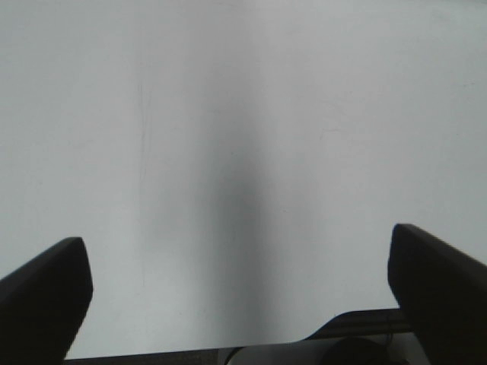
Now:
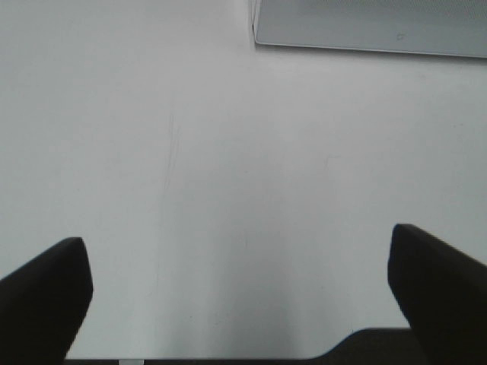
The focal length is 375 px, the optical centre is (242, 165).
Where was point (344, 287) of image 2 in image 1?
[330, 273]
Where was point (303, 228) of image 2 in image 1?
[292, 214]
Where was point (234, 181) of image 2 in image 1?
[217, 163]
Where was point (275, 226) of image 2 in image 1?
[263, 214]
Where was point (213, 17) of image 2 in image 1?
out of view
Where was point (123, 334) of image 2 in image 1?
[114, 334]
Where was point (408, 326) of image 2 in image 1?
[386, 305]
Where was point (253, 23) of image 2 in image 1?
out of view
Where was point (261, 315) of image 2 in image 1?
[249, 306]
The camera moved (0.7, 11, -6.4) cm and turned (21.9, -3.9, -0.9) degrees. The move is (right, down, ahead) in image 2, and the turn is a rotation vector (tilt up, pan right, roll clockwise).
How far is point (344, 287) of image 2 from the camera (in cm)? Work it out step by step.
Match in image 1: (330, 273)
Lens distortion: small
Corrected for the turn = (330, 273) rotated by (-21.9, 3.9, 0.9) degrees = (377, 465)
Parallax in y = 465 - 287 = 178 px
Pixels from centre = 465 - 165 = 300 px
Depth = (focal length × move down - pixels from centre × move ahead) / parallax = (375 × 11 - 300 × (-6.4)) / 178 = (4125 - (-1920)) / 178 = 6045 / 178 = 34.0 cm
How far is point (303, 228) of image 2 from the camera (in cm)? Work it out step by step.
Match in image 1: (292, 214)
Lens distortion: small
Corrected for the turn = (292, 214) rotated by (-21.9, 3.9, 0.9) degrees = (325, 379)
Parallax in y = 379 - 228 = 151 px
Pixels from centre = 379 - 165 = 214 px
Depth = (focal length × move down - pixels from centre × move ahead) / parallax = (375 × 11 - 214 × (-6.4)) / 151 = (4125 - (-1369.6)) / 151 = 5494.6 / 151 = 36.4 cm
